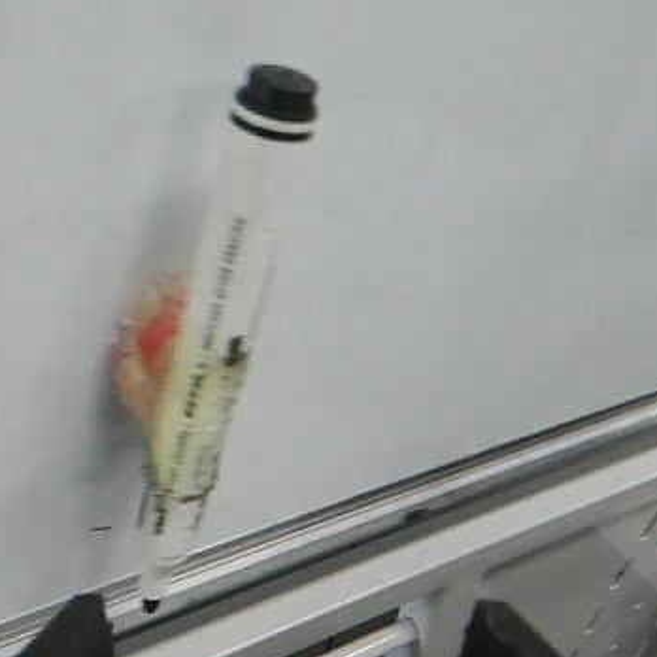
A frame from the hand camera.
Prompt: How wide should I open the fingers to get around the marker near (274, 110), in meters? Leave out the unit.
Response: 0.015

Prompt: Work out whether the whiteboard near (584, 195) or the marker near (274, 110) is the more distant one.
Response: whiteboard

